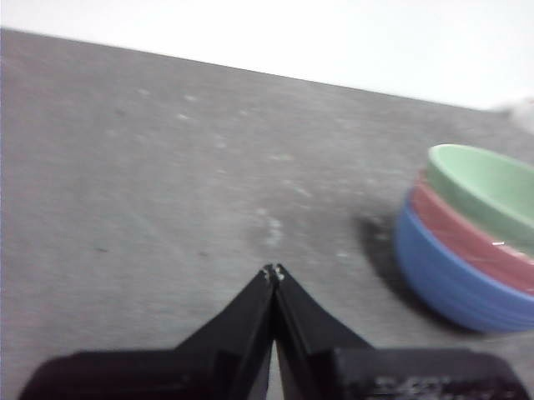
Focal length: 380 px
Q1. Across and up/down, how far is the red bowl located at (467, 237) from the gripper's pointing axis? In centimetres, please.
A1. Right: 12.8 cm, down: 4.0 cm

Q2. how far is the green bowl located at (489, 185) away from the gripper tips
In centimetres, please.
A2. About 30.1 cm

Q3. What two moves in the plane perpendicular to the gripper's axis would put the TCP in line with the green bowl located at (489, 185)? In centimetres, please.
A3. Right: 20.1 cm, down: 3.9 cm

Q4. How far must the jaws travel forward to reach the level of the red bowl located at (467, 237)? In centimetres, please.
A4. About 11.2 cm

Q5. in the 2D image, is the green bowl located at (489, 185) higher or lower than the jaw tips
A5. Higher

